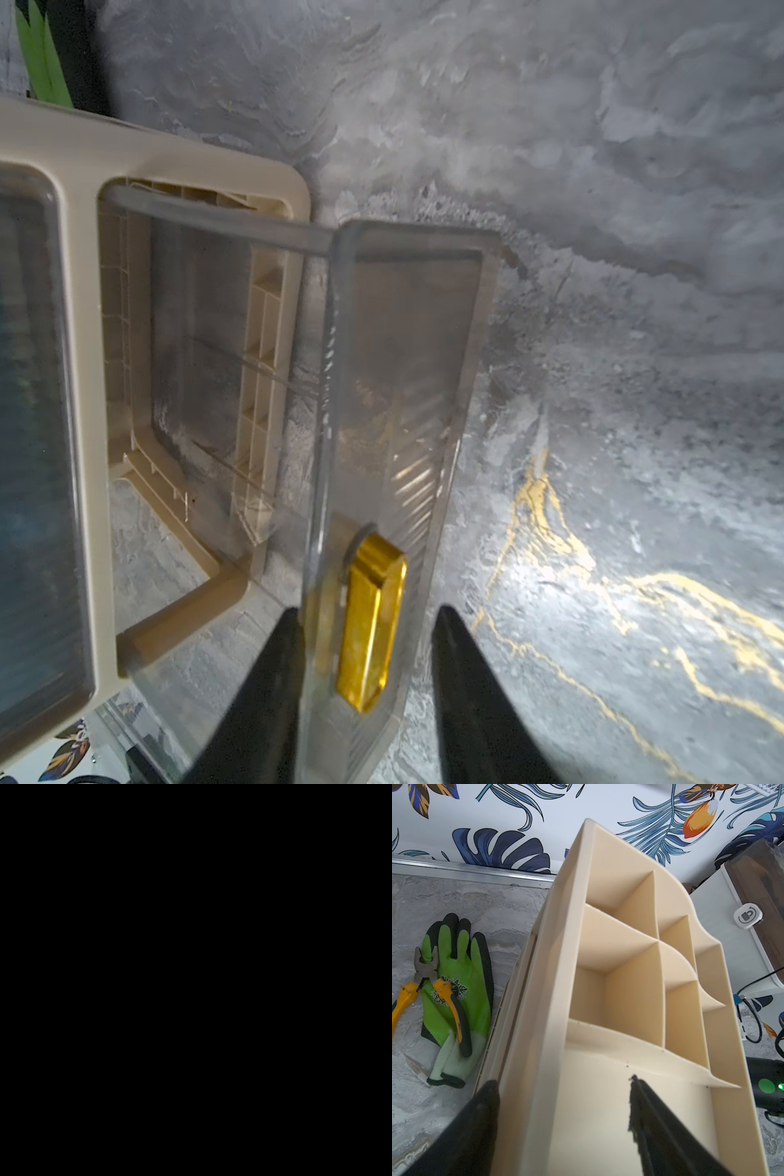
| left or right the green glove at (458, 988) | Left. |
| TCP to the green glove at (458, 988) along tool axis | 212mm. |
